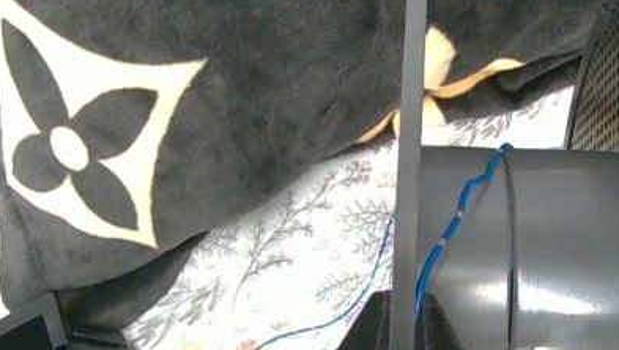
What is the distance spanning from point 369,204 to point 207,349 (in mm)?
138

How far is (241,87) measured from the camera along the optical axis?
34.1cm

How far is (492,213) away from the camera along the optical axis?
157 millimetres

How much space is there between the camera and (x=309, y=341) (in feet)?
1.370

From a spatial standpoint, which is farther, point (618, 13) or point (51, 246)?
point (51, 246)

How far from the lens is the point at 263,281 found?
44.1 cm

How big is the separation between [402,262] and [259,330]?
34.0 centimetres

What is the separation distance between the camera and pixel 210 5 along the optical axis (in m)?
0.319

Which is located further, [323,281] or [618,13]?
[323,281]

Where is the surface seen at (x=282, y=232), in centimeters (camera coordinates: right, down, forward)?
(-1.6, 3.8, 44.9)

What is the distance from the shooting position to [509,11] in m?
0.341

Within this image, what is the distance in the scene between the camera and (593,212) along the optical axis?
153mm

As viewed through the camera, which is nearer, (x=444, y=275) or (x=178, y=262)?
(x=444, y=275)

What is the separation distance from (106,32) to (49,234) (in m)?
0.136

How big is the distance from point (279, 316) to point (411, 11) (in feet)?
1.100

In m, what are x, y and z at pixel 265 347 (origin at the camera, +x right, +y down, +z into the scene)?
(-0.026, 0.108, 0.425)

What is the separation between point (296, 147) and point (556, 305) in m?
0.244

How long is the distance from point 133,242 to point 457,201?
28.8 cm

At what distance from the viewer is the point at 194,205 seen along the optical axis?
1.302ft

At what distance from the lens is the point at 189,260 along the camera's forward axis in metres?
0.463

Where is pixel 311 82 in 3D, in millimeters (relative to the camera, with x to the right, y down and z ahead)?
(2, -45, 345)

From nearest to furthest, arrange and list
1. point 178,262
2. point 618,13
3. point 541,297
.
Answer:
1. point 541,297
2. point 618,13
3. point 178,262

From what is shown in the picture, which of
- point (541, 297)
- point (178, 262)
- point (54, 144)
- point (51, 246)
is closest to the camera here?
point (541, 297)
